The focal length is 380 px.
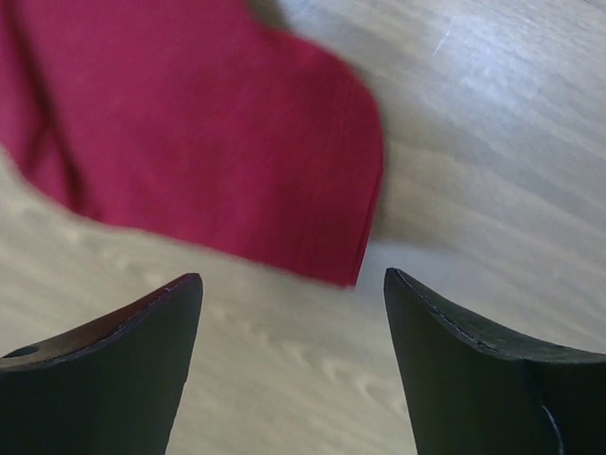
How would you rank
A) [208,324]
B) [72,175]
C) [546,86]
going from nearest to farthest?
[546,86] < [72,175] < [208,324]

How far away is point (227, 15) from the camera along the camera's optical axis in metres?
0.14

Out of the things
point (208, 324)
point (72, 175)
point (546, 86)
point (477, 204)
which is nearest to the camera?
point (546, 86)

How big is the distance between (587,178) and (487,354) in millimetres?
116

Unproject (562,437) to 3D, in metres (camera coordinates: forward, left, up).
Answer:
(0.052, -0.036, -0.029)

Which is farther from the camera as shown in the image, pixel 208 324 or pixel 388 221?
pixel 208 324

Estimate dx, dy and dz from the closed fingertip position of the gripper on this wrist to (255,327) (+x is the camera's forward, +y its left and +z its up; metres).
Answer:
(0.059, 0.022, -0.035)

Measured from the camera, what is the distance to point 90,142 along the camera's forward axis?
0.18 m

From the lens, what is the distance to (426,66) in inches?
5.45

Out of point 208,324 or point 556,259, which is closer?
point 556,259

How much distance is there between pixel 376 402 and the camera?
0.21m

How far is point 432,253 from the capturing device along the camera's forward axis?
0.17m

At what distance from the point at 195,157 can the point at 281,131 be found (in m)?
0.04

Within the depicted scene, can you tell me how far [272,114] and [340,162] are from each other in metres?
0.04

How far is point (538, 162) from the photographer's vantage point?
14.5 centimetres

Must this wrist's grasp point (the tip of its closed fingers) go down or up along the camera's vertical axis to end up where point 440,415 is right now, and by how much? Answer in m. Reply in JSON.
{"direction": "down", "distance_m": 0.026}

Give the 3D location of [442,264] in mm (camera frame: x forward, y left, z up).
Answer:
(171, -63, -16)

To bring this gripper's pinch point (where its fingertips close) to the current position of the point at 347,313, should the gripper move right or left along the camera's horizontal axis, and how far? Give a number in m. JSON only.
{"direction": "right", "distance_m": 0.027}

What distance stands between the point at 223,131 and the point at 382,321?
0.12m

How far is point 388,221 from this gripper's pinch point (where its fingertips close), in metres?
0.05

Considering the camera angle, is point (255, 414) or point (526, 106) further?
point (255, 414)

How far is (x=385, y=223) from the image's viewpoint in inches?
6.59

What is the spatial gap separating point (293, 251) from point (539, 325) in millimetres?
121

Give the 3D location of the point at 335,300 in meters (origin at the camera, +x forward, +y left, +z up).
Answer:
(0.190, -0.016, -0.035)

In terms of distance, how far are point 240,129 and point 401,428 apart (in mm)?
191

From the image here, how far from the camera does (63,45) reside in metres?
0.16

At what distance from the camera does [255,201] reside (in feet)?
0.57
